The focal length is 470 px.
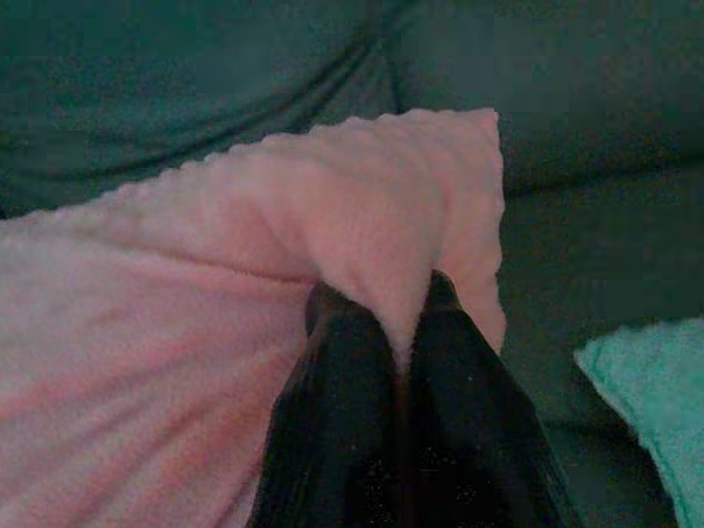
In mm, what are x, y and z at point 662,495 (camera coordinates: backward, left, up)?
(-338, -218, -163)

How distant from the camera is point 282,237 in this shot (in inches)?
3.86

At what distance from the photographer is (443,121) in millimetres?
142

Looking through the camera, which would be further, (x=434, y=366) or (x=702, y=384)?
(x=702, y=384)

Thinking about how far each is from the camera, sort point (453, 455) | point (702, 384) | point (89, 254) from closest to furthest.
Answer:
point (453, 455) → point (89, 254) → point (702, 384)

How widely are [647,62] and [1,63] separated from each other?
0.637 meters

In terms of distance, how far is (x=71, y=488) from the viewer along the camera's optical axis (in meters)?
0.079

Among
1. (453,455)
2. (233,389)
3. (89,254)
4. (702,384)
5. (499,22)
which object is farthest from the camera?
(499,22)

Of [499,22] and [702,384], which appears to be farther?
[499,22]

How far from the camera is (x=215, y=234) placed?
0.104 meters

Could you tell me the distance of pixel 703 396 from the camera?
30.6 cm

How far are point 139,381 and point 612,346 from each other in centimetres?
38.1

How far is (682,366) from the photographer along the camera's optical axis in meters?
0.323

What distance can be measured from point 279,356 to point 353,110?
1.529ft

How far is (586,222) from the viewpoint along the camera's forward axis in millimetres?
491

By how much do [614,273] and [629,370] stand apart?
134mm

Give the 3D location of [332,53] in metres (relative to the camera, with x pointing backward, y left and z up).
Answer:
(-0.492, 0.021, 0.221)

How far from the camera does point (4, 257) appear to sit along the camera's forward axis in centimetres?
12.6

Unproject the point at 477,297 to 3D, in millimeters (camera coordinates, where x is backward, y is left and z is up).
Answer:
(-126, -33, -9)

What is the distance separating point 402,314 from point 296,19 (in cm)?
46.8

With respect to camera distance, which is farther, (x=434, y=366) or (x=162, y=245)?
(x=162, y=245)

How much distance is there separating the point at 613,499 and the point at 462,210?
32.8 centimetres

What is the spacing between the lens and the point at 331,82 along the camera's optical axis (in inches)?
19.82
